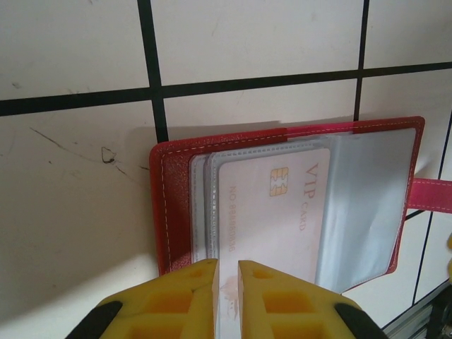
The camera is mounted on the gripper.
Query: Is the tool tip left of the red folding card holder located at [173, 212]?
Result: No.
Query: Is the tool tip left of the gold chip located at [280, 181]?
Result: Yes.
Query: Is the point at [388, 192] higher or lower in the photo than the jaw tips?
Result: Higher.
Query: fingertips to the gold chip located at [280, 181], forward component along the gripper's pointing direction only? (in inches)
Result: Around 1.2 in.
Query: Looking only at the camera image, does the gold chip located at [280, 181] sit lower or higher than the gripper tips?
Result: Higher.
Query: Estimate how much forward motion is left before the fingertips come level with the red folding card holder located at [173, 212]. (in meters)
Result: Around 0.012 m.
